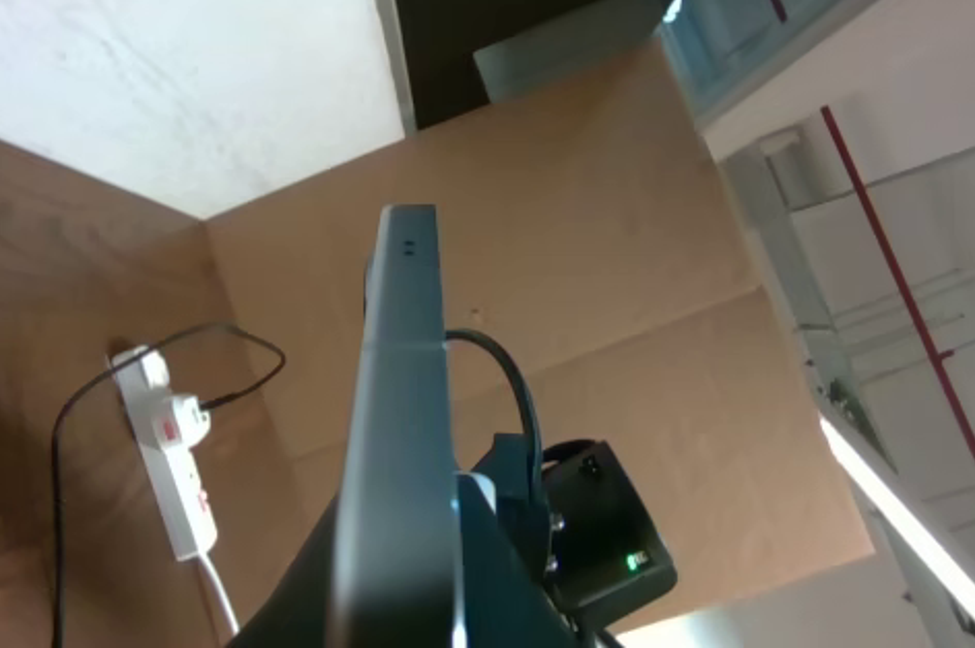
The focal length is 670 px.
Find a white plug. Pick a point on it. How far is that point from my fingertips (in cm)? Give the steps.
Where the fingertips would meet: pixel (395, 515), depth ≈ 9.5 cm
White plug: pixel (170, 419), depth ≈ 62.6 cm
Ahead = object depth − fingertip depth = 62.6 − 9.5 = 53.1 cm
Right of the fingertips ≈ -21.5 cm
Down from the fingertips ≈ 9.9 cm
Straight-line distance = √(ahead² + right² + down²) = √(53.1² + (-21.5)² + 9.9²) = 58.1 cm
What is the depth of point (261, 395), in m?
1.066
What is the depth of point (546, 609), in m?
0.062
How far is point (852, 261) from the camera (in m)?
2.923
